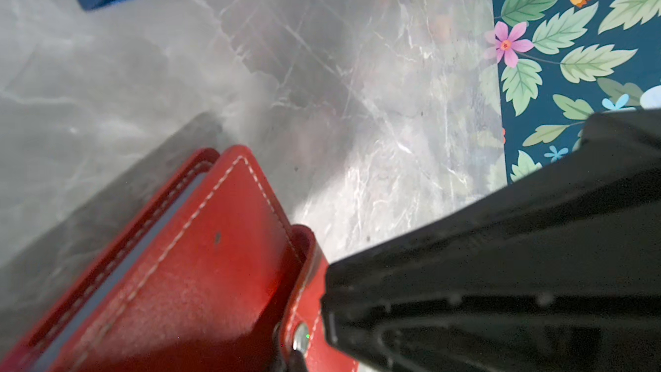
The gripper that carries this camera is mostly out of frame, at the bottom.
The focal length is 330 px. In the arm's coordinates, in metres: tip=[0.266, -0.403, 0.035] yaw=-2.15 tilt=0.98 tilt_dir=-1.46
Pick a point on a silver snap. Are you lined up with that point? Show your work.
Silver snap: pixel (300, 337)
Spot straight below the gripper: (247, 346)
Error right in the image: about 0.001 m
Error up in the image: about 0.006 m
Image right, in the arm's axes = (cos(yaw), sin(yaw)) = (cos(-2.15), sin(-2.15)) = (-0.547, -0.837)
Image up, in the arm's axes = (-sin(yaw), cos(yaw)) = (0.837, -0.547)
Move = error right * image right + error up * image up = 0.001 * (-0.547, -0.837) + 0.006 * (0.837, -0.547) = (0.004, -0.004) m
Goal = tip + move = (0.266, -0.403) + (0.004, -0.004) = (0.270, -0.407) m
Distance to move = sqrt(0.004^2 + (-0.004)^2) = 0.006 m
Lined up (within 0.02 m)? 0.006 < 0.02, so yes
